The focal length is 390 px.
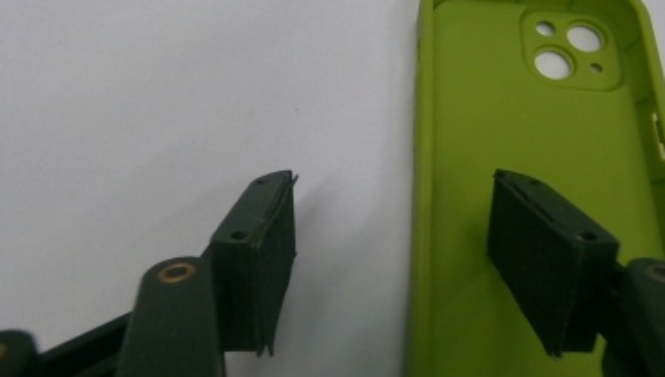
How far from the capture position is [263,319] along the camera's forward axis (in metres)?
0.073

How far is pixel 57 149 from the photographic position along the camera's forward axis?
4.96 inches

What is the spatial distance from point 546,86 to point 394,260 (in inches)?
3.05

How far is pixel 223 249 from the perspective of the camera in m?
0.068

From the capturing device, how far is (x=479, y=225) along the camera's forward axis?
0.112 m

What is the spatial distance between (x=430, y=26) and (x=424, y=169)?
0.170 feet

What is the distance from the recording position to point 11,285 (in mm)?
112

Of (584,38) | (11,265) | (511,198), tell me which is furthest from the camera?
(584,38)

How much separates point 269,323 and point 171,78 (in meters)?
0.095

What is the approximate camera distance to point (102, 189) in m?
0.121

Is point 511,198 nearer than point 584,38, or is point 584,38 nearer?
point 511,198

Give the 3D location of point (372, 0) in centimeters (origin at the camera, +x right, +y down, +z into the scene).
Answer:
(1.5, -7.0, 14.3)

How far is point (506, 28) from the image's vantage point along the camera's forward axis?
0.439 feet

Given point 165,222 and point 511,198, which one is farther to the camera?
point 165,222

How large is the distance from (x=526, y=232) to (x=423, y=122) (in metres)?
0.052

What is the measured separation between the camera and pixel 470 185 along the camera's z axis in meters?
0.115

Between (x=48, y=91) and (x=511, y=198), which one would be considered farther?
(x=48, y=91)

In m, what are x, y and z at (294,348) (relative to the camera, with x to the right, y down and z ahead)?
(-0.010, 0.042, 0.104)

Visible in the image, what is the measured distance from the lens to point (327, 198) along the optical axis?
0.386 ft

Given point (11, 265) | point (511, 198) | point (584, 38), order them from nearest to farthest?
point (511, 198) < point (11, 265) < point (584, 38)

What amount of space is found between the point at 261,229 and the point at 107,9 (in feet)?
0.404

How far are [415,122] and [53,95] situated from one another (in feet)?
0.392

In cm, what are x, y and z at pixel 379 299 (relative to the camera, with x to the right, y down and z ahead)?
(1.3, 3.0, 10.8)
